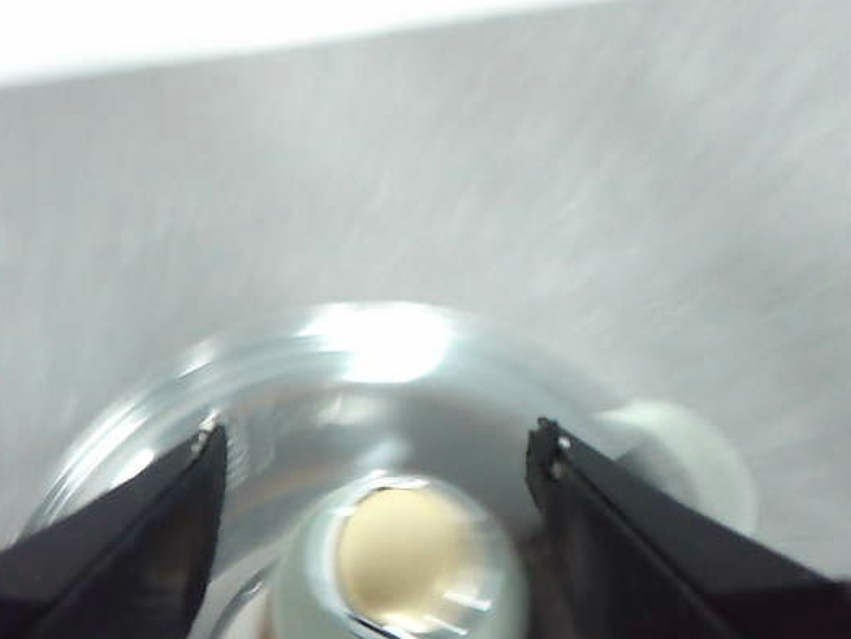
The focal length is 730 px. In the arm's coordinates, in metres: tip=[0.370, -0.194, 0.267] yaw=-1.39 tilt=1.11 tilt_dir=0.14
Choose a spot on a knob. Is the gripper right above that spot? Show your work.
Knob: at (400, 557)
Where the gripper would land: (358, 585)
Gap right in the image ≈ 0.010 m
Gap up in the image ≈ 0.006 m
Image right, in the arm's axes = (cos(yaw), sin(yaw)) = (cos(-1.39), sin(-1.39)) = (0.180, -0.984)
Image up, in the arm's axes = (-sin(yaw), cos(yaw)) = (0.984, 0.180)
Move = gap right × image right + gap up × image up = 0.010 × (0.180, -0.984) + 0.006 × (0.984, 0.180) = (0.008, -0.009) m
Target = tip + move = (0.370, -0.194) + (0.008, -0.009) = (0.378, -0.203) m
Distance to move = √(0.008² + (-0.009)²) = 0.012 m
Lined up (within 0.02 m)? 0.012 < 0.02, so yes
